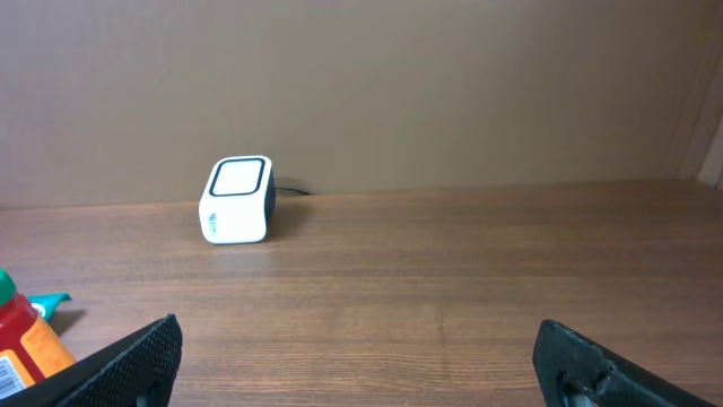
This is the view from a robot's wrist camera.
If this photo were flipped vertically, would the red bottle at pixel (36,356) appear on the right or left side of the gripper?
Left.
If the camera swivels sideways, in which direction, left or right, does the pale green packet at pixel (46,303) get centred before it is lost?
Left.
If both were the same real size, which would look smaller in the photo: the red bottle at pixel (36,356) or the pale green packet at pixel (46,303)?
The pale green packet.
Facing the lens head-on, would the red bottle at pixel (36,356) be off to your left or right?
Right.
